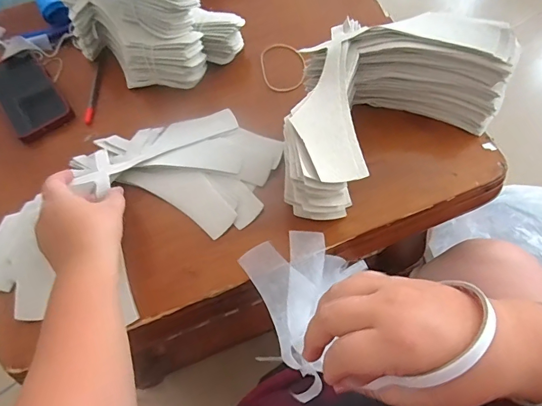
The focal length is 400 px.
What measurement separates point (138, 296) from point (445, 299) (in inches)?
12.29

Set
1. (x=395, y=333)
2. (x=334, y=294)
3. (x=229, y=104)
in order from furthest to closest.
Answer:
(x=229, y=104), (x=334, y=294), (x=395, y=333)

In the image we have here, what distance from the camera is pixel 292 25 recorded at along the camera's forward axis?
24.35 inches

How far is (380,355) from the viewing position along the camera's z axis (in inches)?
9.03

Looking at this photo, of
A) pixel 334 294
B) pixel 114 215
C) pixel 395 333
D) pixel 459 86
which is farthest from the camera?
pixel 459 86

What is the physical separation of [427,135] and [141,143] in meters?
0.369

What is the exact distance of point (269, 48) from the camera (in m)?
0.595

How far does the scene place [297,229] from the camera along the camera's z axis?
1.498 feet

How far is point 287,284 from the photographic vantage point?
41.9 cm

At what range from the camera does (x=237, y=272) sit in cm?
43.9

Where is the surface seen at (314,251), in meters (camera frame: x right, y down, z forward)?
(0.049, 0.054, 0.442)

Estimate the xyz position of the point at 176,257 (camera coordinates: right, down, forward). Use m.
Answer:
(-0.108, 0.062, 0.452)

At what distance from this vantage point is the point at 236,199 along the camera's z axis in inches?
18.74

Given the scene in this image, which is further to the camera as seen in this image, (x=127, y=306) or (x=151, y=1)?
(x=151, y=1)

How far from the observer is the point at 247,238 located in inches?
18.05

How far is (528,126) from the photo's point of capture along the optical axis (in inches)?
48.08

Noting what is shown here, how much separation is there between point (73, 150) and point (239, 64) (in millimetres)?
267

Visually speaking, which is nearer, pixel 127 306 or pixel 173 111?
pixel 127 306

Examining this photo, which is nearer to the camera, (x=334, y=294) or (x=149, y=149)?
(x=334, y=294)

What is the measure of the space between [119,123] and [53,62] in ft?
0.554

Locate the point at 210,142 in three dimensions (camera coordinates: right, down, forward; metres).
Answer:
(-0.078, -0.077, 0.507)

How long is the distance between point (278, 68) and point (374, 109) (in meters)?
0.152

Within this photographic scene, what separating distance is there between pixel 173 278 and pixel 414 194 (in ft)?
0.988
